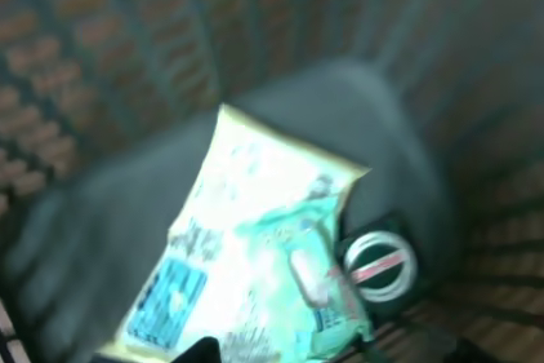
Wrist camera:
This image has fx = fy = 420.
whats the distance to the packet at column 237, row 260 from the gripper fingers 23.1 cm
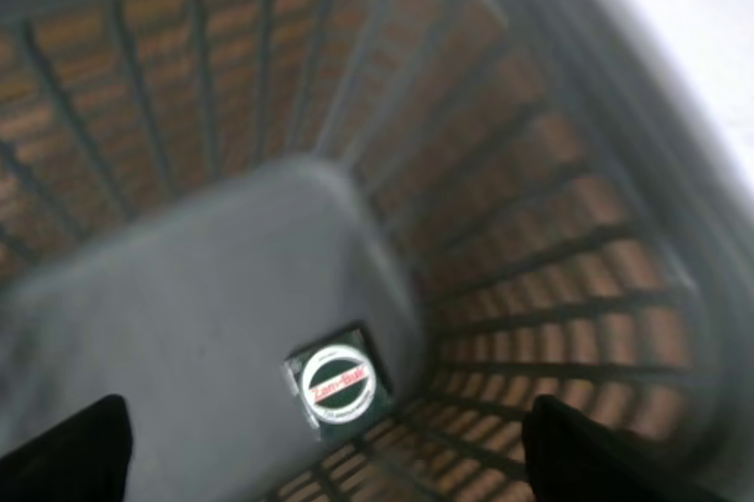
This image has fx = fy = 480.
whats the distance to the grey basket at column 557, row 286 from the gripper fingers 21.4 cm
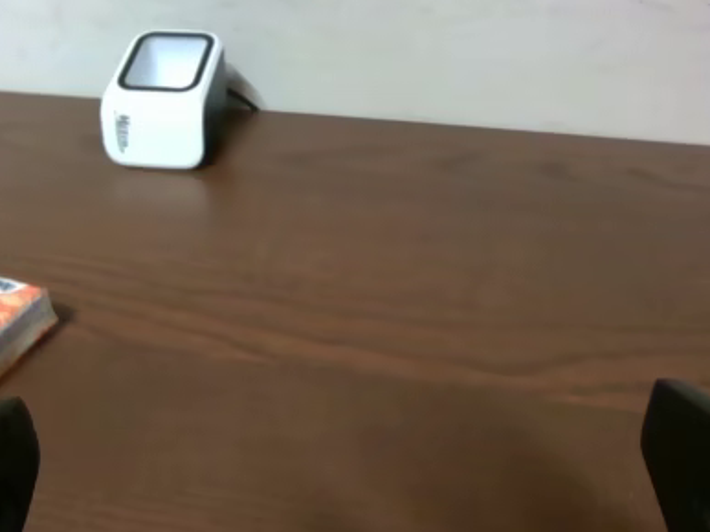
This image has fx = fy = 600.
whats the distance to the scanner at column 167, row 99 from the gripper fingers 42.6 cm
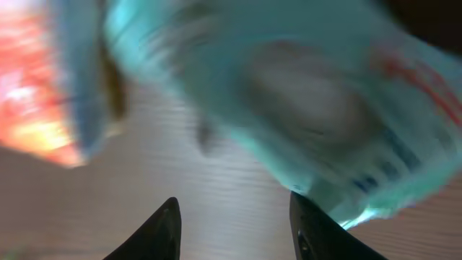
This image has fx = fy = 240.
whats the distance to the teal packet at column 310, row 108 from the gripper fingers 5.4 cm
